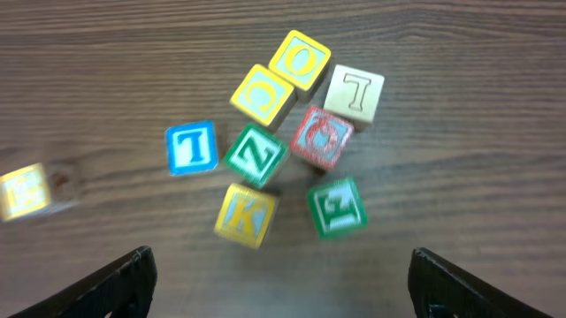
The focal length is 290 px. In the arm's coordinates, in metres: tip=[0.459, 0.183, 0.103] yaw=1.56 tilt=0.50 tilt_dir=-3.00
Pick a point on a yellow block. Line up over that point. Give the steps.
Yellow block: pixel (248, 206)
Where the gripper would land: (293, 218)
Gap right in the picture: about -0.025 m
Gap up in the picture: about 0.011 m
Picture right, in the arm's axes = (cos(yaw), sin(yaw)) = (cos(1.56), sin(1.56)) = (0.011, 1.000)
Picture up, in the arm's axes = (-sin(yaw), cos(yaw)) = (-1.000, 0.011)
Move = gap right * picture right + gap up * picture up = -0.025 * (0.011, 1.000) + 0.011 * (-1.000, 0.011) = (-0.011, -0.025) m
Goal = tip + move = (0.459, 0.183) + (-0.011, -0.025) = (0.448, 0.158) m
Length of the move = sqrt((-0.011)^2 + (-0.025)^2) = 0.027 m
Lined up to begin with (within 0.02 m)? 0.027 >= 0.02, so no
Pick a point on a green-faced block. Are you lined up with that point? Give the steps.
Green-faced block: pixel (334, 200)
Where the gripper would land: (293, 218)
Gap right in the picture: about 0.025 m
Gap up in the picture: about 0.015 m
Picture right, in the arm's axes = (cos(yaw), sin(yaw)) = (cos(1.56), sin(1.56)) = (0.011, 1.000)
Picture up, in the arm's axes = (-sin(yaw), cos(yaw)) = (-1.000, 0.011)
Move = gap right * picture right + gap up * picture up = 0.025 * (0.011, 1.000) + 0.015 * (-1.000, 0.011) = (-0.015, 0.025) m
Goal = tip + move = (0.459, 0.183) + (-0.015, 0.025) = (0.444, 0.208) m
Length of the move = sqrt((-0.015)^2 + 0.025^2) = 0.029 m
Lined up (within 0.02 m)? 0.029 >= 0.02, so no
